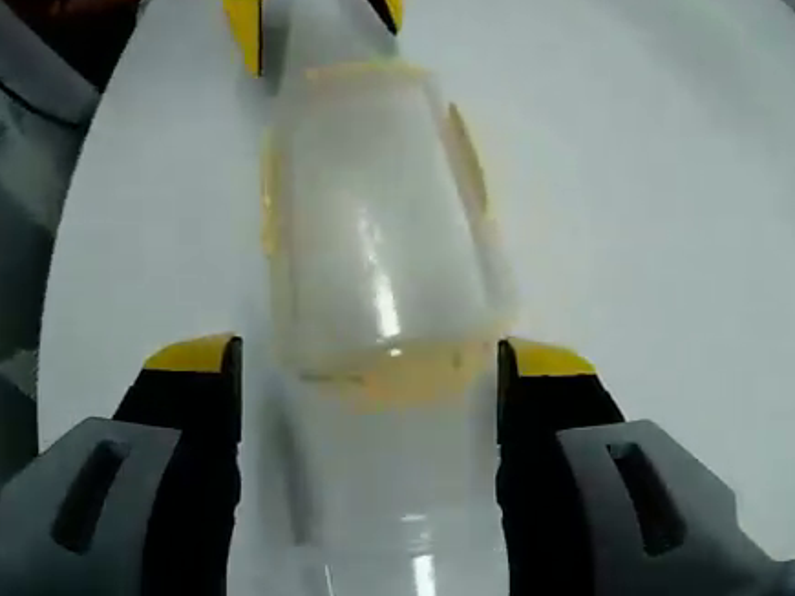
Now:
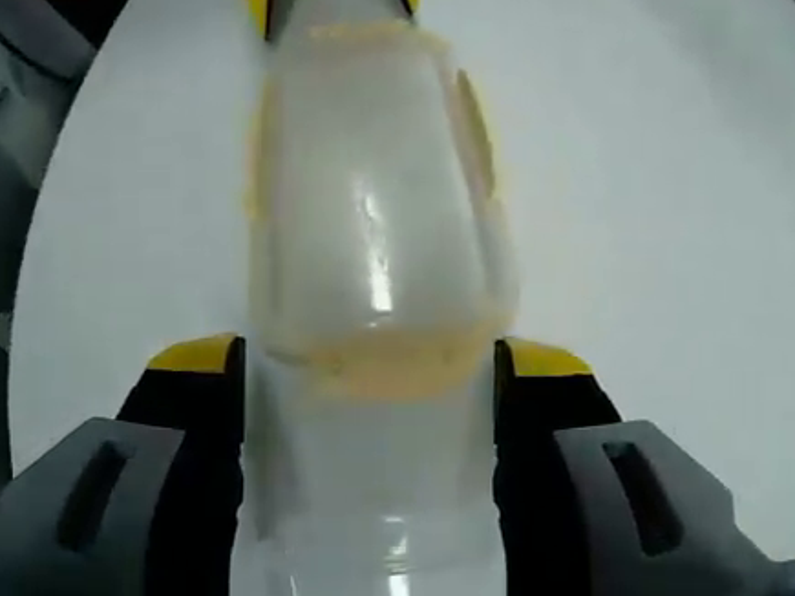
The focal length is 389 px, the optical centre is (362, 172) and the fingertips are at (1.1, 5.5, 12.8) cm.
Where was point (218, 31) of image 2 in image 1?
[214, 71]
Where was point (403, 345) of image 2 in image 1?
[412, 354]
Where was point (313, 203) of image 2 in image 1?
[321, 234]
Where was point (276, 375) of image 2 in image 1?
[295, 390]
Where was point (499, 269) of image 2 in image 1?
[498, 282]
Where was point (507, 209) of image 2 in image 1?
[501, 227]
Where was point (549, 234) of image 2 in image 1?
[541, 246]
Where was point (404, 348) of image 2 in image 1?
[413, 357]
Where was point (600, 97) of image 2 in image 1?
[582, 113]
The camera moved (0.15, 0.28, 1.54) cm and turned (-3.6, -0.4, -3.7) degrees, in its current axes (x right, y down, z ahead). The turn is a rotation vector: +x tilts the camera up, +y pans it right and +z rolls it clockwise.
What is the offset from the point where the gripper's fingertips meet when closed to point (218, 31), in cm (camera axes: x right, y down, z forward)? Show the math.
Match in image 1: (214, 71)
Lens distortion: too large to triangulate
Depth by eye ≈ 25.4 cm
Right of the camera ≈ -10.4 cm
Down from the camera ≈ -10.1 cm
From the fingertips = (right, down, depth) - fingertips = (-10.4, -10.1, 25.4) - (1.1, 5.5, 12.8) = (-11.5, -15.6, 12.6) cm
Between the fingers? no
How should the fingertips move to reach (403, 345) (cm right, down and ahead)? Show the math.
Match in image 1: (412, 354)
Lens distortion: too large to triangulate
Depth by eye ≈ 14.0 cm
Right of the camera ≈ 1.6 cm
Down from the camera ≈ 6.7 cm
From the fingertips = (right, down, depth) - fingertips = (1.6, 6.7, 14.0) - (1.1, 5.5, 12.8) = (0.5, 1.2, 1.2) cm
Between the fingers? maybe
